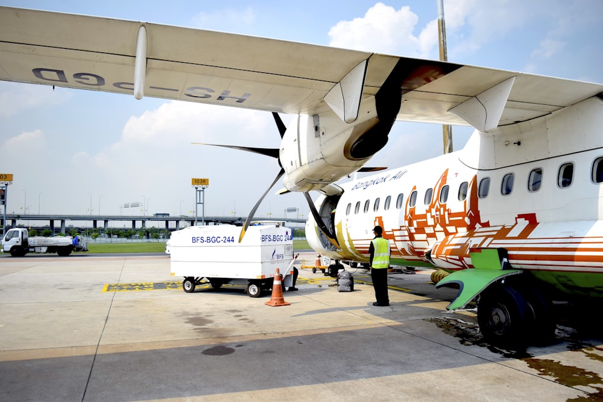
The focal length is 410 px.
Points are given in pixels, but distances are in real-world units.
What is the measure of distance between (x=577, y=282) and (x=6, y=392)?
7.57 metres

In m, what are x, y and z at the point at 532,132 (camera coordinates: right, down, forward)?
(4.01, -1.19, 7.11)

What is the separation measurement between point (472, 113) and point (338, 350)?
4344mm

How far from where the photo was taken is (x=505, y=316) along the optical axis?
6.28 metres

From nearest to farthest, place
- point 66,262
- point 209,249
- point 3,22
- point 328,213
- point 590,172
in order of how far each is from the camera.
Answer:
point 3,22
point 590,172
point 209,249
point 328,213
point 66,262

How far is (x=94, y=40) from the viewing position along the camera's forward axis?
179 inches

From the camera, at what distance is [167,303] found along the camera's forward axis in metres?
10.7

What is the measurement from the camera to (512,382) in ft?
15.5

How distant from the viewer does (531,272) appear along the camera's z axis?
652 cm

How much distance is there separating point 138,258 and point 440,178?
90.3 feet

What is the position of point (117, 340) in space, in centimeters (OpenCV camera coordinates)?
(-309, 234, 689)

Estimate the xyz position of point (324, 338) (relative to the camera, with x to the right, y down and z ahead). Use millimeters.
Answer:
(390, 2308, 6883)

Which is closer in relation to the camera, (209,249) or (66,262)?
(209,249)

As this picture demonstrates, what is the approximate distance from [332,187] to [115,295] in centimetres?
795

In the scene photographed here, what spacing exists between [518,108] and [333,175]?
328 centimetres

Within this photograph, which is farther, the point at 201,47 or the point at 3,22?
the point at 201,47

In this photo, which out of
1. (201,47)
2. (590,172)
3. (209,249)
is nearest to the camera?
(201,47)

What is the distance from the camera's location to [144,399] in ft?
14.3

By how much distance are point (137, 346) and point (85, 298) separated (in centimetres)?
622

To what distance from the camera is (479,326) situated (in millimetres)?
6742

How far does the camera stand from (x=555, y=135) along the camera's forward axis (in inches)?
266

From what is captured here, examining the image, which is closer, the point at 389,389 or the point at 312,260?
the point at 389,389

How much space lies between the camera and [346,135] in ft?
22.1
